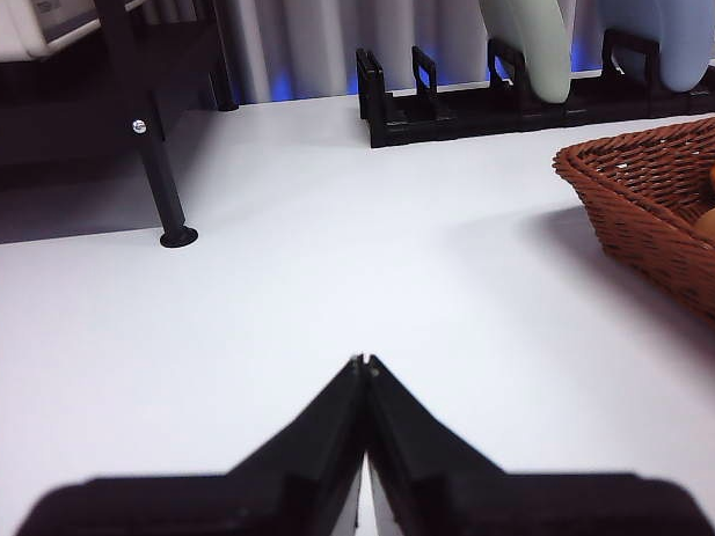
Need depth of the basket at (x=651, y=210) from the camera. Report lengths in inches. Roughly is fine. about 11 in
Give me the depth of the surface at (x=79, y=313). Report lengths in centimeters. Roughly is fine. about 35 cm
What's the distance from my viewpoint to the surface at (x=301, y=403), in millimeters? about 268 mm
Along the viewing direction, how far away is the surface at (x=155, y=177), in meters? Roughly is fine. about 0.39 m
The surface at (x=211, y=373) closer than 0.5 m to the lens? yes
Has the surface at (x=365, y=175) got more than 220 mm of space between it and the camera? yes
